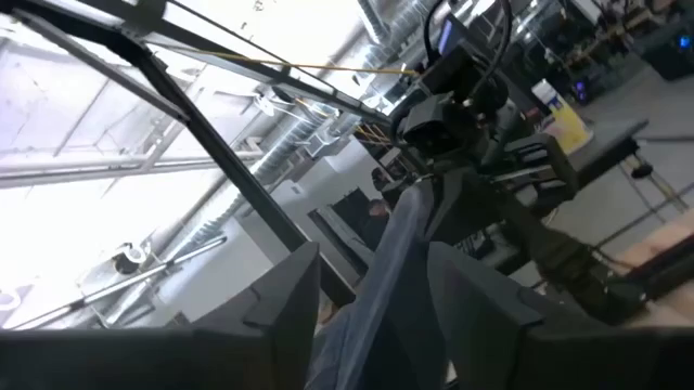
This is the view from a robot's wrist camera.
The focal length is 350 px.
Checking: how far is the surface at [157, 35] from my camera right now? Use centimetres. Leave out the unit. 140.2
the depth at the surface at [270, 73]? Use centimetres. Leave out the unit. 231.1
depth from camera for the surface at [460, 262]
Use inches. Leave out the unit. 3.5
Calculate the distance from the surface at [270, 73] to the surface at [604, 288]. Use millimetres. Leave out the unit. 2184
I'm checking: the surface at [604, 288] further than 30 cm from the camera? Yes
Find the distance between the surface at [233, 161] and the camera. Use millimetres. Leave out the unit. 724
